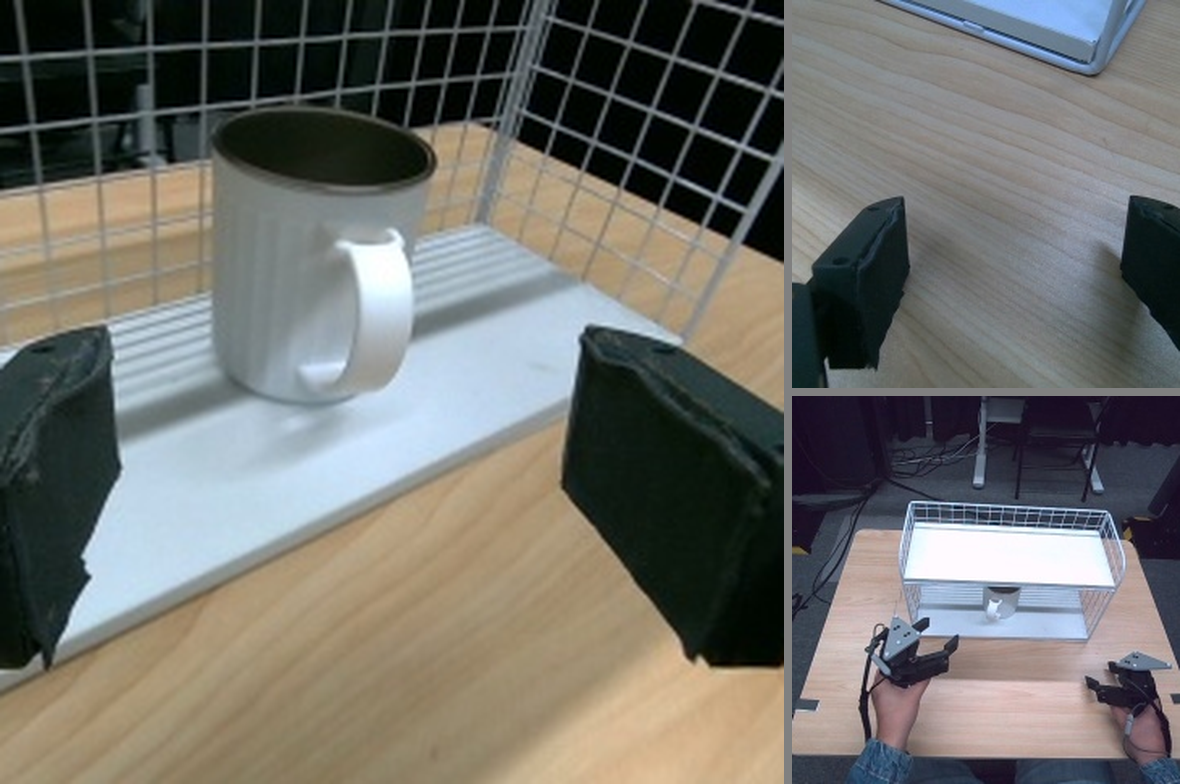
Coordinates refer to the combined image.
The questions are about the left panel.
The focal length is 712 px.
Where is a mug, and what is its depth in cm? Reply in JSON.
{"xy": [315, 249], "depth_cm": 25.7}
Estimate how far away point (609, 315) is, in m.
0.396
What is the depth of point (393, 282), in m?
0.243
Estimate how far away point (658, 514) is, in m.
0.090
